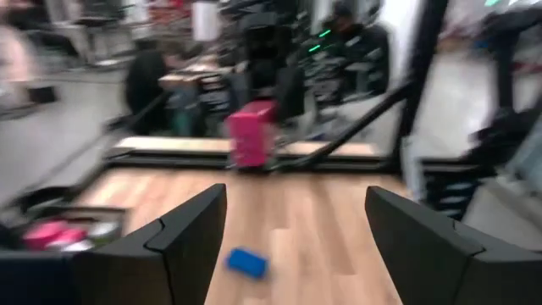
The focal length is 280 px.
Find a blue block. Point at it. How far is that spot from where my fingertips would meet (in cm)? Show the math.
Where the fingertips would meet: at (298, 202), depth ≈ 11.0 cm
Blue block: at (246, 262), depth ≈ 42.4 cm
Ahead = object depth − fingertip depth = 42.4 − 11.0 = 31.4 cm
Right of the fingertips ≈ -5.1 cm
Down from the fingertips ≈ 14.7 cm
Straight-line distance = √(ahead² + right² + down²) = √(31.4² + (-5.1)² + 14.7²) = 35.0 cm
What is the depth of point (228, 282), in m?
0.409
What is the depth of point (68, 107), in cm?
345.6
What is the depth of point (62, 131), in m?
2.841
